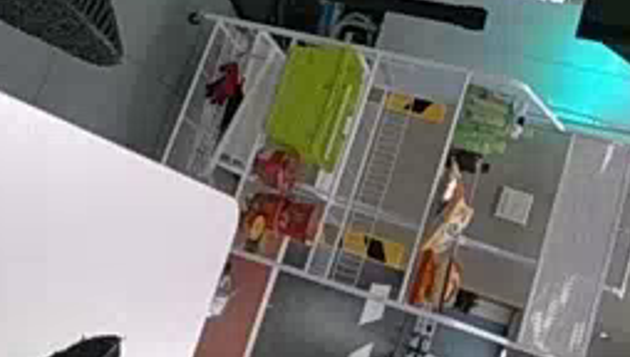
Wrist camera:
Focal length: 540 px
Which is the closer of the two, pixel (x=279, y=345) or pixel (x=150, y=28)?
pixel (x=150, y=28)
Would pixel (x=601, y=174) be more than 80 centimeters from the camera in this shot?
Yes
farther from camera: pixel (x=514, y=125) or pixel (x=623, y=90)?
pixel (x=623, y=90)
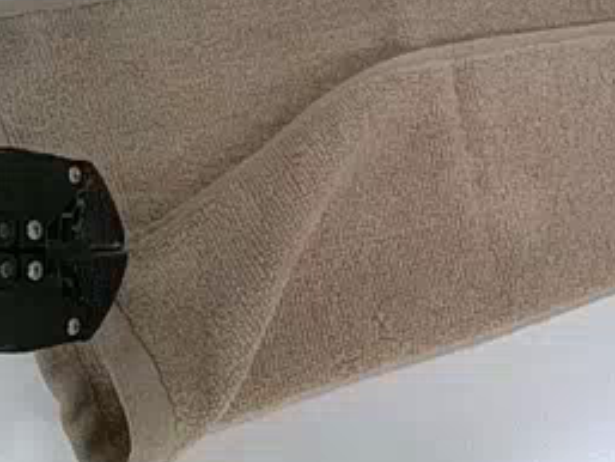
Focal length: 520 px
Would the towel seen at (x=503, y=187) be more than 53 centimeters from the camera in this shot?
No
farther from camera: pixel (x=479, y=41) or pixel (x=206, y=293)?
pixel (x=479, y=41)
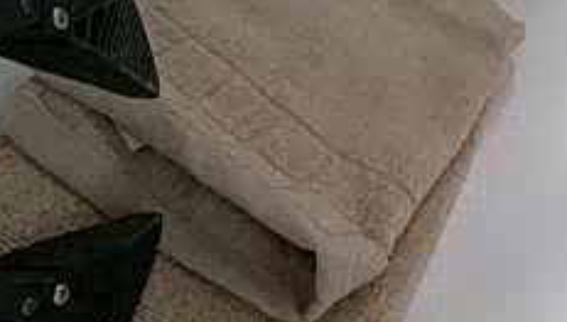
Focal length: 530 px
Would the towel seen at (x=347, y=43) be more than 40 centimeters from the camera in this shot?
No
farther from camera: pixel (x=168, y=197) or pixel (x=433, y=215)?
pixel (x=433, y=215)
